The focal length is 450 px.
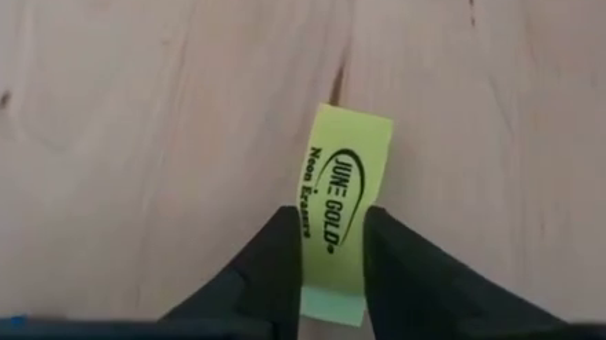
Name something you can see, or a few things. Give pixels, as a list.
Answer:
- yellow eraser (345, 175)

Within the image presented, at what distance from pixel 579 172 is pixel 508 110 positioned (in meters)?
0.02

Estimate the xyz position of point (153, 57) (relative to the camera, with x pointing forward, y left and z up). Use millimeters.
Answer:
(114, 39, 30)

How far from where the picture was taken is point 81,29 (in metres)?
0.11

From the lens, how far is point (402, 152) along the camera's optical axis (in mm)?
114

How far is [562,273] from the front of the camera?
4.37 inches

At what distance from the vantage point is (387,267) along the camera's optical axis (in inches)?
3.31

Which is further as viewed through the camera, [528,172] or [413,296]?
[528,172]

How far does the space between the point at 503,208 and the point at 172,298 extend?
83mm

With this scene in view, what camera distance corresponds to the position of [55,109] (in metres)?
0.11

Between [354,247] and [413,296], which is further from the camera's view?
[354,247]

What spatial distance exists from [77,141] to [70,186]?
0.01 m

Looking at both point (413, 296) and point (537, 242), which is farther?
point (537, 242)

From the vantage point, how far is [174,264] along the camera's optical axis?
10.4cm

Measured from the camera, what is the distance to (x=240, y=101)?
0.373 ft

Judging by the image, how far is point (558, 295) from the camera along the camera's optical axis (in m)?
0.11

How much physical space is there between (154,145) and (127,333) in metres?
0.08

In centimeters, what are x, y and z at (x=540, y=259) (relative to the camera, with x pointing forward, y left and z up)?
(11.1, -5.8, -2.2)
